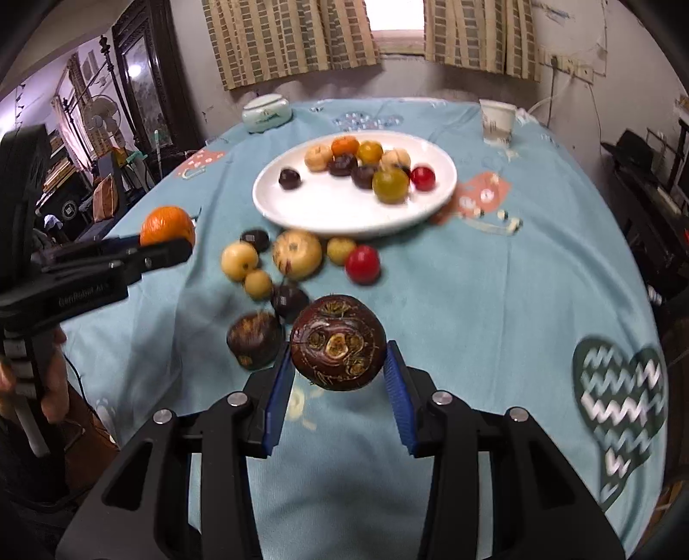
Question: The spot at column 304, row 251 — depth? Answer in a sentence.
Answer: In camera coordinates, the spot at column 304, row 251 has a depth of 231 millimetres.

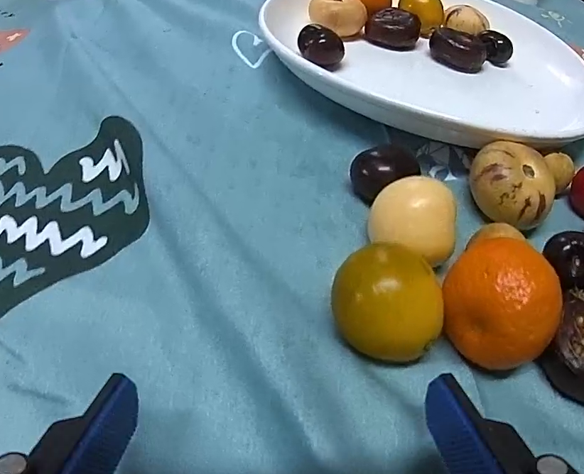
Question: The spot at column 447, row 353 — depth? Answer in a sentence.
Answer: In camera coordinates, the spot at column 447, row 353 has a depth of 151 millimetres.

